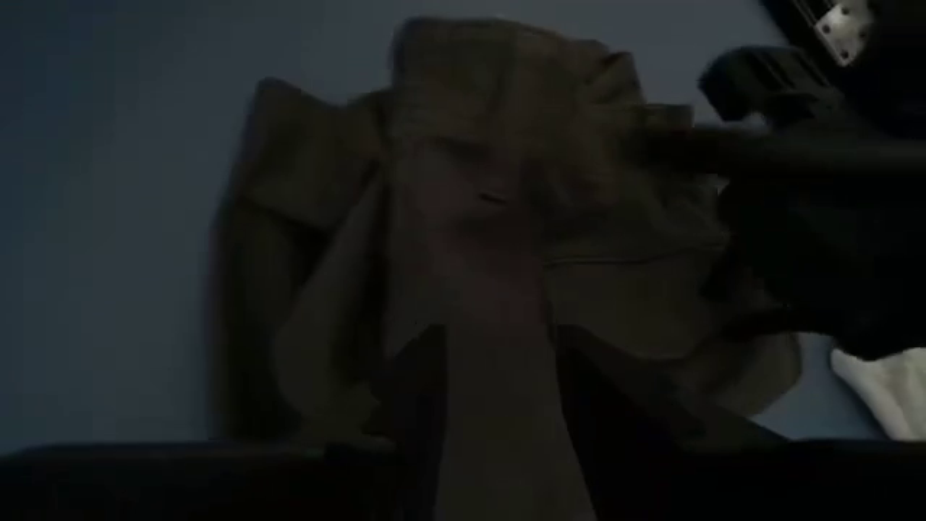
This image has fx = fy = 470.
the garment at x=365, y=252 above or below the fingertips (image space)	above
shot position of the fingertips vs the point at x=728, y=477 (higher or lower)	higher
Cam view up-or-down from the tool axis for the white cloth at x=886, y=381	down
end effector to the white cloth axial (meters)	0.21
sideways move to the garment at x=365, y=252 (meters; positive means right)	-0.06
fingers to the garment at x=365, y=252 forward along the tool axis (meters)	0.10
